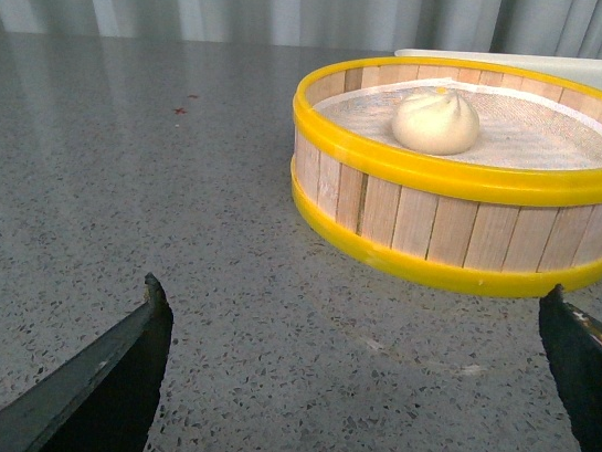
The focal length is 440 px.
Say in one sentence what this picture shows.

A round steamer-like basket with yellow bands holds a pale bun on a grey speckled surface, with dark gripper fingers at the edges of the view.

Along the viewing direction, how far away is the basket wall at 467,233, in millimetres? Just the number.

199

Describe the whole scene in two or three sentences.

A round, slatted basket with yellow bands sits on the right side of a grey speckled tabletop, with a single pale bun-shaped item inside it. Two dark gripper fingers reach in from the lower left and lower right. Most of the left side of the table is empty apart from a couple of small reddish marks.

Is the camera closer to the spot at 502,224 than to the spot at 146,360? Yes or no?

no

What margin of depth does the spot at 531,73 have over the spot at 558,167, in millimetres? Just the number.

58

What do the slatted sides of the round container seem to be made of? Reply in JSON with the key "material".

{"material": "wood or bamboo"}

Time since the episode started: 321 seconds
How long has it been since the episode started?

It has been 321 seconds since the episode started.

